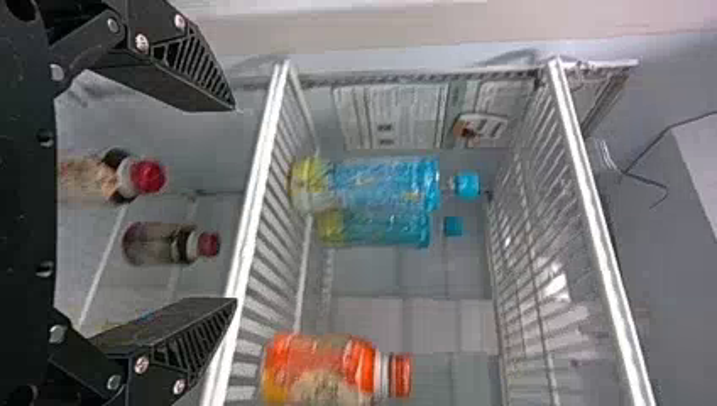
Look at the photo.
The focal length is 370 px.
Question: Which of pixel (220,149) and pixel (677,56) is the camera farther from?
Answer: Pixel (220,149)

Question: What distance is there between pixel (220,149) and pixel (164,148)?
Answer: 88 mm

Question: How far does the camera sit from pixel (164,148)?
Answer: 579 mm

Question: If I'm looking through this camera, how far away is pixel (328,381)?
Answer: 318 mm

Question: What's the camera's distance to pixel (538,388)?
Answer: 430 mm

